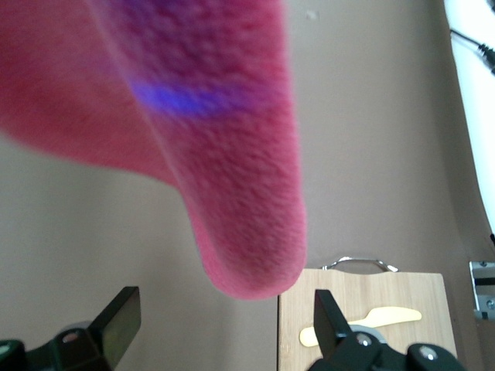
Work out how far left or right the wooden board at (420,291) is from the claw.
A) right 26 centimeters B) left 26 centimeters
A) right 26 centimeters
How far should I advance the hand so its fingertips are level with the wooden board?
A) 83 centimeters B) 25 centimeters C) 37 centimeters D) 55 centimeters
B) 25 centimeters
